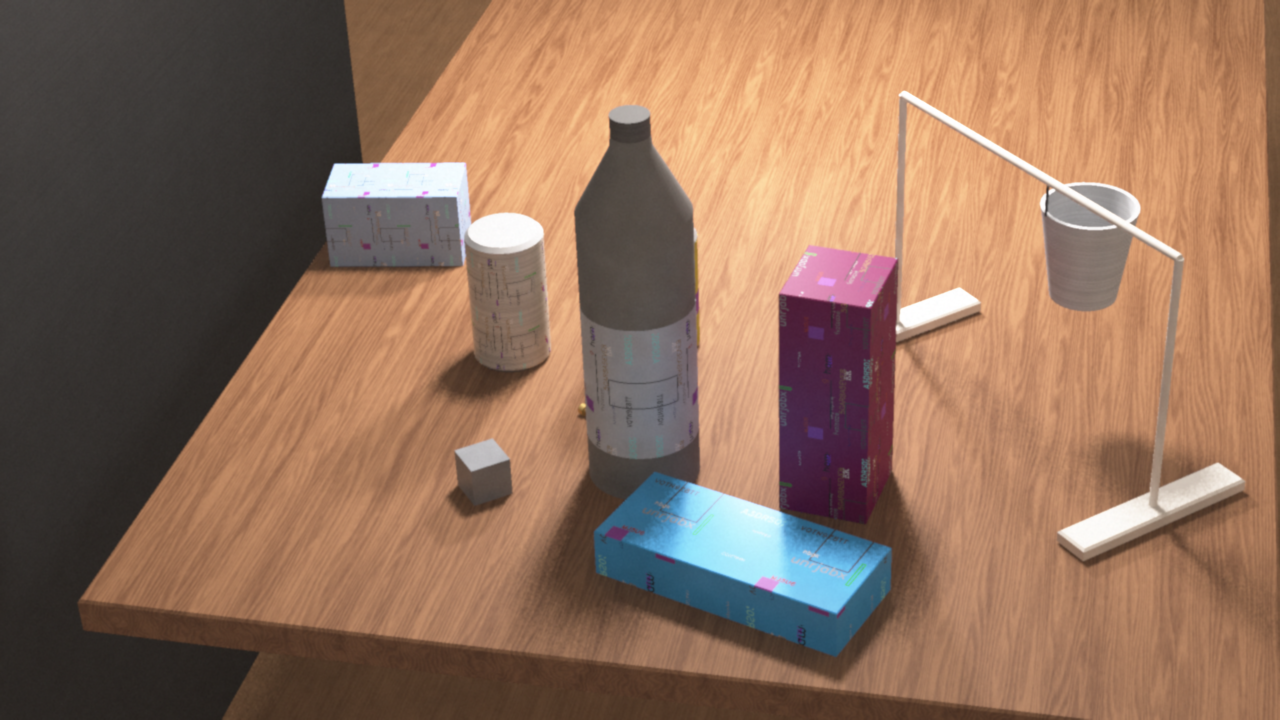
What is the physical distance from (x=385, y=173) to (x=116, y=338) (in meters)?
0.456

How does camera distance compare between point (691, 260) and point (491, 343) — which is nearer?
point (691, 260)

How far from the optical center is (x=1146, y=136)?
2.217m

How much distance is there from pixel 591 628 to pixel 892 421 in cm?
29.8

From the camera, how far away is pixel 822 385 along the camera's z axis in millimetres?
1640

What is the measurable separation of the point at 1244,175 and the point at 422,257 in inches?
31.10

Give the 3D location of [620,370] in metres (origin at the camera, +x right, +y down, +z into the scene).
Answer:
(-0.015, 0.008, 1.668)

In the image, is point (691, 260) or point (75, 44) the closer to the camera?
point (691, 260)

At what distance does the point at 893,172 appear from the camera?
2172 mm

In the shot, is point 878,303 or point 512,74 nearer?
point 878,303

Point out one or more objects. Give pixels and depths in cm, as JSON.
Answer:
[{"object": "can", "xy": [508, 292], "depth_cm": 184.6}, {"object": "cup", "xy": [1086, 246], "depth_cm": 167.6}]

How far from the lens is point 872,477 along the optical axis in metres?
1.687

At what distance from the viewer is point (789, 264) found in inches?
79.90

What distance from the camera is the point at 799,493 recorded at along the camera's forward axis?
1700 millimetres

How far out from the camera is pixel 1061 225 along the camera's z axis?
1675 mm

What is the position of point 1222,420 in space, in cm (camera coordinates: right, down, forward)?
(46.8, 4.9, 179.4)

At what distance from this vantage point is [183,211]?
248.4 centimetres

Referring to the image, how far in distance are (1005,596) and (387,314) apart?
64.6 cm
